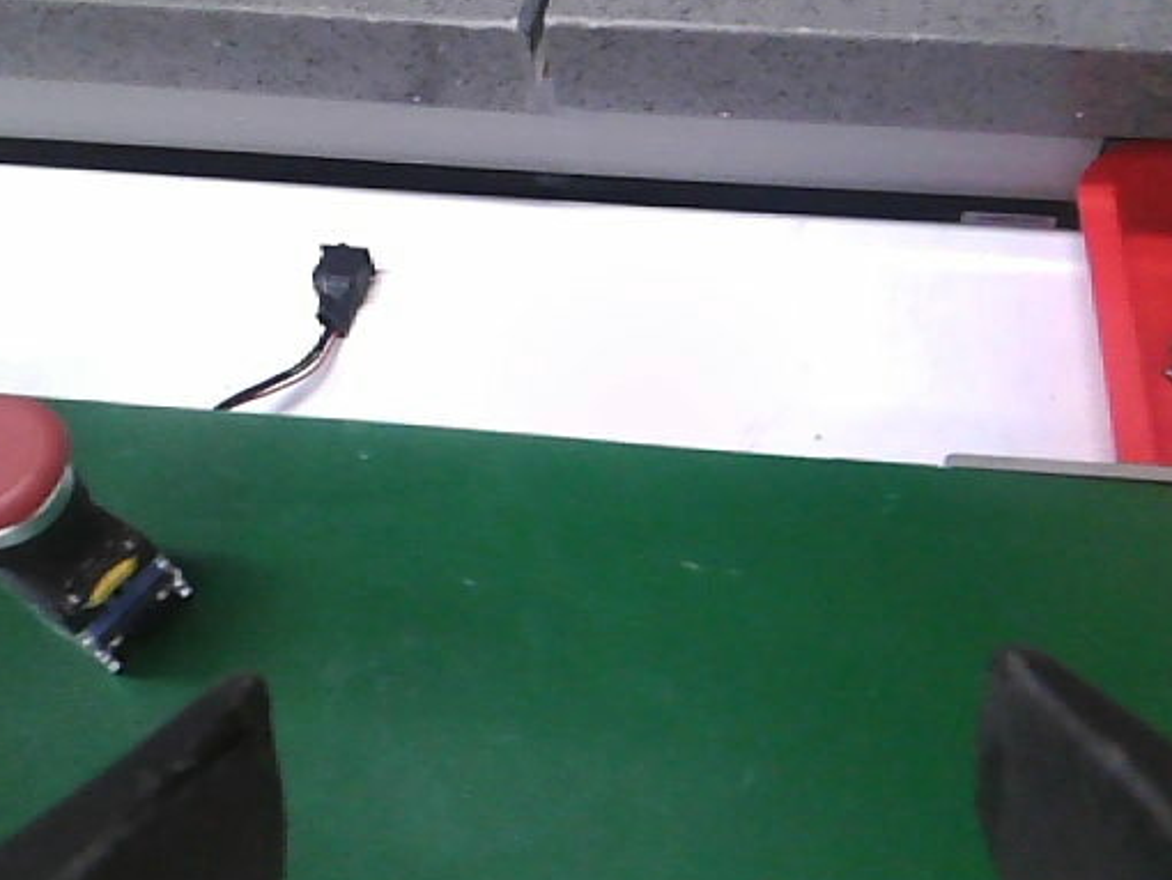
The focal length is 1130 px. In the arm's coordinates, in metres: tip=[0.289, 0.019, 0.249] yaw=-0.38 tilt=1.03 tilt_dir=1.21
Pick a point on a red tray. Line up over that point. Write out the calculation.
Red tray: pixel (1163, 207)
Where the gripper would land: below the image
Offset right in the image ~ 0.203 m
Offset up in the image ~ 0.303 m
Image right, in the arm's axes = (cos(yaw), sin(yaw)) = (cos(-0.38), sin(-0.38)) = (0.929, -0.371)
Image up, in the arm's axes = (-sin(yaw), cos(yaw)) = (0.371, 0.929)
Move = offset right * image right + offset up * image up = 0.203 * (0.929, -0.371) + 0.303 * (0.371, 0.929) = (0.301, 0.206) m
Target = tip + move = (0.289, 0.019) + (0.301, 0.206) = (0.590, 0.225) m
Distance to move = sqrt(0.301**2 + 0.206**2) = 0.365 m
Lined up to begin with (within 0.02 m)? 0.365 >= 0.02, so no
